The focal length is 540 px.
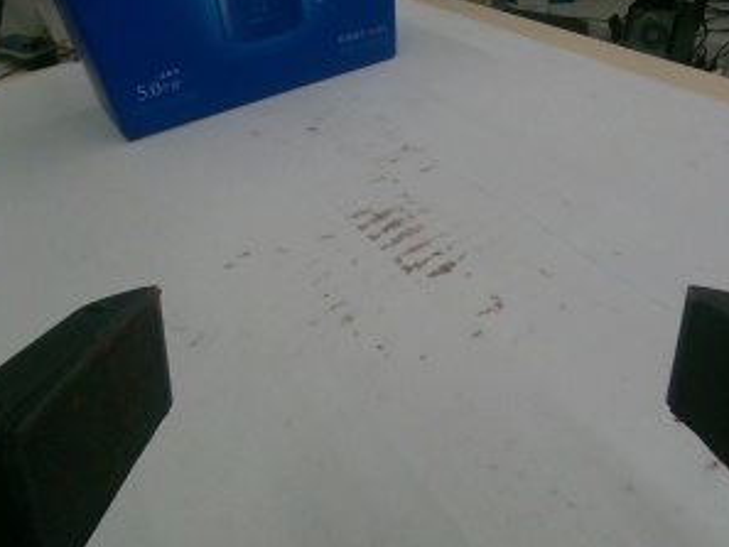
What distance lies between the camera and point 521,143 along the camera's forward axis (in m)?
0.38

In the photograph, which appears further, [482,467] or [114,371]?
[482,467]

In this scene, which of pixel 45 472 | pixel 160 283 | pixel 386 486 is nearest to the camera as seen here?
pixel 45 472

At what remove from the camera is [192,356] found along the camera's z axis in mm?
259

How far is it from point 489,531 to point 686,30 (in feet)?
6.23

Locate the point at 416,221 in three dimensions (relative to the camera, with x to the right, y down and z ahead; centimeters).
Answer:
(3.1, -3.1, 32.1)

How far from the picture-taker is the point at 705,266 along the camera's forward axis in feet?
0.88

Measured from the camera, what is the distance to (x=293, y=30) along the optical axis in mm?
458

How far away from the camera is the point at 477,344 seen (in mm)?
246

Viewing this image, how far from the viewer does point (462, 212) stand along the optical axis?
0.33m

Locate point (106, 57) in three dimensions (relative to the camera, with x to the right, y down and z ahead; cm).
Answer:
(-19.1, -16.1, 39.7)

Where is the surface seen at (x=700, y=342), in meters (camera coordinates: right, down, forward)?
(0.056, 0.012, 0.088)

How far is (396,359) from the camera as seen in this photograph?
245mm

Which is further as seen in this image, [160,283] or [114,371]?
[160,283]

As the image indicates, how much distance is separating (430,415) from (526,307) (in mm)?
78

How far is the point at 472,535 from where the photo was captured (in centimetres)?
18.3

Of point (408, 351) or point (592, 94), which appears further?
point (592, 94)

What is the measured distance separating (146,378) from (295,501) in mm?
133

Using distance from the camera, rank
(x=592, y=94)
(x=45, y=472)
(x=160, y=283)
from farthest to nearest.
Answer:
(x=592, y=94), (x=160, y=283), (x=45, y=472)

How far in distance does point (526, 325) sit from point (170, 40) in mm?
345

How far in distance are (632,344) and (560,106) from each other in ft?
0.80

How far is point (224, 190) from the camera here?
14.70 inches

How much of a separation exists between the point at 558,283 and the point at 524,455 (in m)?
0.10
